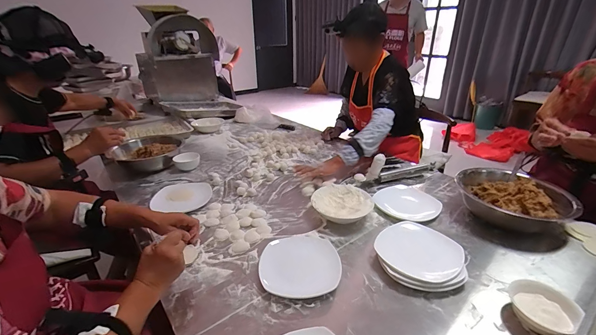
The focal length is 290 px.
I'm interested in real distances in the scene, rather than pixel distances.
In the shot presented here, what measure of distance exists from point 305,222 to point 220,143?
0.703 meters

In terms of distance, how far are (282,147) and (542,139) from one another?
34.46 inches

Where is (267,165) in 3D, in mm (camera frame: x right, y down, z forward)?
(-118, -9, 1123)

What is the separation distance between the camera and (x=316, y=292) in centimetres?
57.8

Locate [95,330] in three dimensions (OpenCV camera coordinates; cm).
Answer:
(-30.2, 24.3, 43.1)

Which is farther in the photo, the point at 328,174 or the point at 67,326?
the point at 328,174

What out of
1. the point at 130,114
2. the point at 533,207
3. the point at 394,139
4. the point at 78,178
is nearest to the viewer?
the point at 533,207

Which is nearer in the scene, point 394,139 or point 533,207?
point 533,207

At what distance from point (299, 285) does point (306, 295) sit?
0.024 metres

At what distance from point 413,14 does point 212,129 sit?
1947 mm

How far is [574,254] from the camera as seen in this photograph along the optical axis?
68.2cm

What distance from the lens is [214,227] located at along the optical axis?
31.07 inches

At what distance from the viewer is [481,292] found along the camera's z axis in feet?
1.944

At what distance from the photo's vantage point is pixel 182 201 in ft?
2.832

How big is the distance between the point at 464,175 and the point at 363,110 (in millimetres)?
519

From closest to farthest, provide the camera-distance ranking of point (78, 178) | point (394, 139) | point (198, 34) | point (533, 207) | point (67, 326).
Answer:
point (67, 326)
point (533, 207)
point (78, 178)
point (394, 139)
point (198, 34)

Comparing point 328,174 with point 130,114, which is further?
point 130,114

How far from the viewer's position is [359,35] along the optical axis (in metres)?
1.091

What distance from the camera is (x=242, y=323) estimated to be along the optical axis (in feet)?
1.763

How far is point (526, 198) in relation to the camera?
0.776m

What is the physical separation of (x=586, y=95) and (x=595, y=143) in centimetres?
25.1

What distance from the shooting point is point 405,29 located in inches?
96.39

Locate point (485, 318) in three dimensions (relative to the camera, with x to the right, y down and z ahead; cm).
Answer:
(34.9, 28.1, 53.6)
